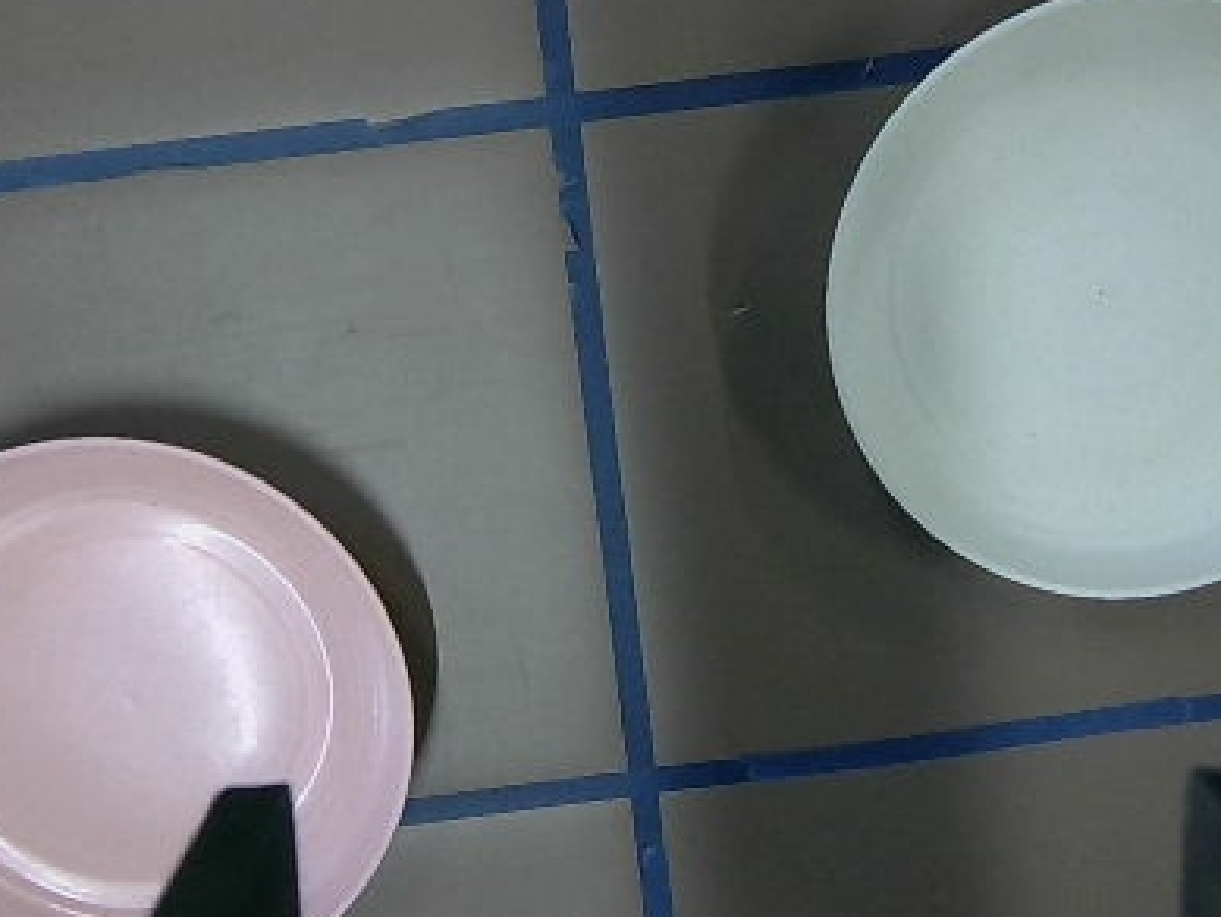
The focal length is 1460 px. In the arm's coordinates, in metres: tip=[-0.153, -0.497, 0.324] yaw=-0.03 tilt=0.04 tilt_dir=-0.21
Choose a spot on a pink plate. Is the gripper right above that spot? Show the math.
Pink plate: at (89, 635)
Where the gripper would land: (624, 339)
Offset right in the image ≈ -0.188 m
Offset up in the image ≈ -0.099 m
Image right, in the arm's axes = (cos(yaw), sin(yaw)) = (cos(-0.03), sin(-0.03)) = (1.000, -0.030)
Image up, in the arm's axes = (-sin(yaw), cos(yaw)) = (0.030, 1.000)
Move = offset right * image right + offset up * image up = -0.188 * (1.000, -0.030) + (-0.099) * (0.030, 1.000) = (-0.191, -0.093) m
Target = tip + move = (-0.153, -0.497) + (-0.191, -0.093) = (-0.344, -0.590) m
Length of the move = sqrt((-0.191)^2 + (-0.093)^2) = 0.212 m
Lined up (within 0.02 m)? 0.212 >= 0.02, so no
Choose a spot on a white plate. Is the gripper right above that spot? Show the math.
White plate: at (1134, 281)
Where the gripper would land: (624, 339)
Offset right in the image ≈ 0.173 m
Offset up in the image ≈ 0.016 m
Image right, in the arm's axes = (cos(yaw), sin(yaw)) = (cos(-0.03), sin(-0.03)) = (1.000, -0.030)
Image up, in the arm's axes = (-sin(yaw), cos(yaw)) = (0.030, 1.000)
Move = offset right * image right + offset up * image up = 0.173 * (1.000, -0.030) + 0.016 * (0.030, 1.000) = (0.173, 0.011) m
Target = tip + move = (-0.153, -0.497) + (0.173, 0.011) = (0.020, -0.486) m
Length of the move = sqrt(0.173^2 + 0.011^2) = 0.173 m
Lined up (within 0.02 m)? 0.173 >= 0.02, so no
